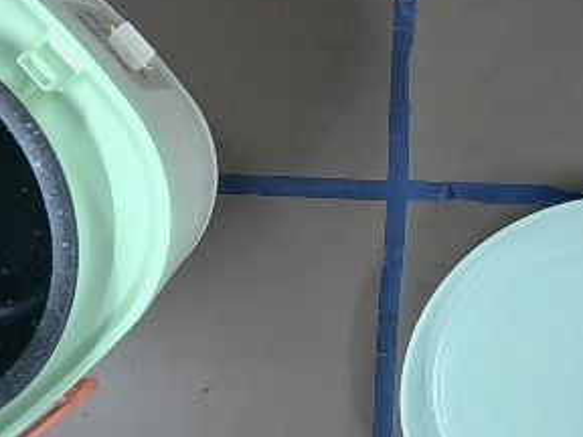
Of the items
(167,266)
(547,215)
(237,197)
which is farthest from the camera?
(237,197)

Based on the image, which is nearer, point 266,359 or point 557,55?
point 557,55

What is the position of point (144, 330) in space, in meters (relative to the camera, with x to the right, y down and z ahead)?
(-0.076, 0.058, 0.484)

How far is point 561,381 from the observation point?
0.46m

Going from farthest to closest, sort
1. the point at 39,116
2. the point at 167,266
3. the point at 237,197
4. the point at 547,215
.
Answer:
the point at 237,197 → the point at 547,215 → the point at 167,266 → the point at 39,116

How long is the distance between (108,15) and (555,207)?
216mm

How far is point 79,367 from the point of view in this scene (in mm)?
318

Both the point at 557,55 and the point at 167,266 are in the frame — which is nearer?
the point at 167,266

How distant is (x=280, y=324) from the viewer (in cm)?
47.8

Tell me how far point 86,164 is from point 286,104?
179mm

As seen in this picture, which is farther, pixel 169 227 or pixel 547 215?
pixel 547 215

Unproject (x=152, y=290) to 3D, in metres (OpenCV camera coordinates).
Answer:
(-0.046, 0.024, 0.311)

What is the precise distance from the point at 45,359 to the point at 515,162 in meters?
0.25

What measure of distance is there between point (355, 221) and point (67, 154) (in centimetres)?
20.1

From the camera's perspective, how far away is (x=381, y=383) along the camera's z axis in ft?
1.57

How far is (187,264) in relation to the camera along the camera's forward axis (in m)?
0.48

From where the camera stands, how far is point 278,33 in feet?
1.48

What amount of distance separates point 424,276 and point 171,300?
0.13m

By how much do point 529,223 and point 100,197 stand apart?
0.22 meters

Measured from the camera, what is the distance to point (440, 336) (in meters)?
0.45

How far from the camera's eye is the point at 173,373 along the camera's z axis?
1.601 feet

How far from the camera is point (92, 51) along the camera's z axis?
0.978ft

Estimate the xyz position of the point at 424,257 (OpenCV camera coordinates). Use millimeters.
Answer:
(66, 20, 465)
